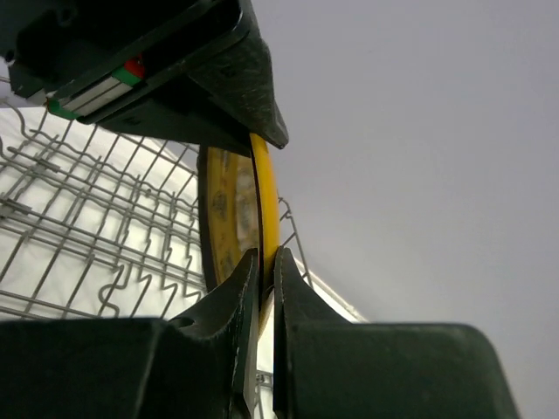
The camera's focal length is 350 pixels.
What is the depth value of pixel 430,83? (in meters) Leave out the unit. 0.512
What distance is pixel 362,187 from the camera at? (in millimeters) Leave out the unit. 590
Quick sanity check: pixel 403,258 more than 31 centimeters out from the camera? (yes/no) Yes
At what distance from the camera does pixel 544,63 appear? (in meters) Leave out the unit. 0.468
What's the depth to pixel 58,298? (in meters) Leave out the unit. 0.317
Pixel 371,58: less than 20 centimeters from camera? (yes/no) No
